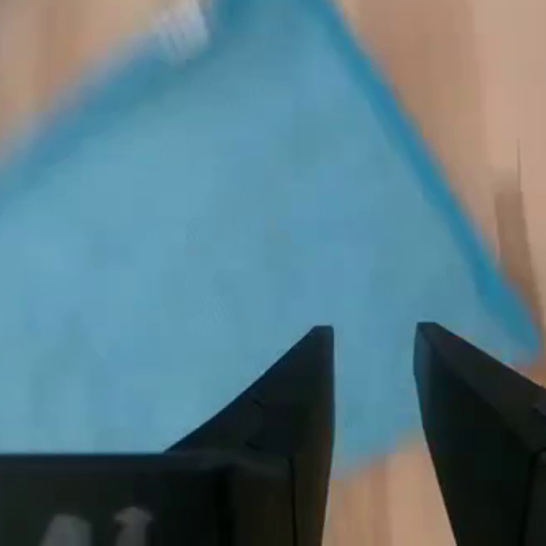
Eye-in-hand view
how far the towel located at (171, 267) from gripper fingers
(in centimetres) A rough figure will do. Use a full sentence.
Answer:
Distance from the claw tips to the towel located at (171, 267) is estimated at 13 cm.
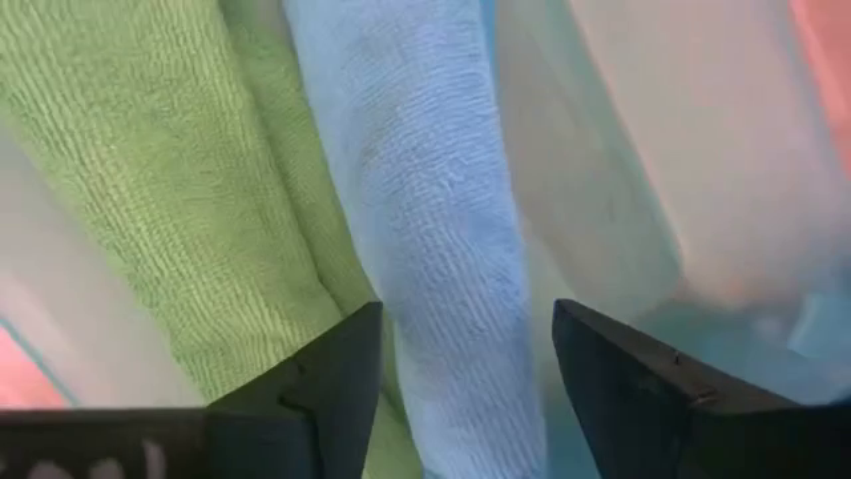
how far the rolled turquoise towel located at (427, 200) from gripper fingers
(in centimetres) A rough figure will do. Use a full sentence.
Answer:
Distance from the claw tips to the rolled turquoise towel located at (427, 200) is estimated at 3 cm.
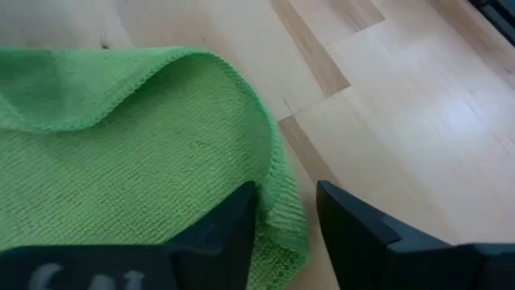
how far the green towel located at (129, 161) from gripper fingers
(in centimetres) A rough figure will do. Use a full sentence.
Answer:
Distance from the claw tips to the green towel located at (129, 161) is estimated at 7 cm.
